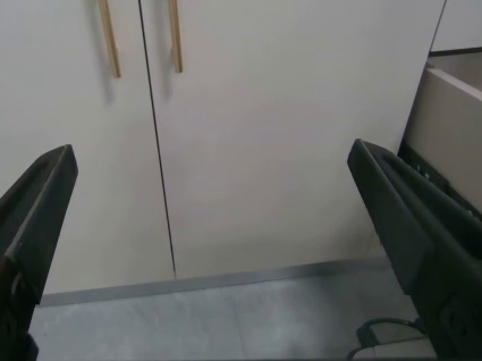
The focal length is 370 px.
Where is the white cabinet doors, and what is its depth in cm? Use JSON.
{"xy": [279, 99], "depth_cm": 56.9}
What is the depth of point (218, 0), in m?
0.48
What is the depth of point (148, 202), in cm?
66.6
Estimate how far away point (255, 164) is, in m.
0.64
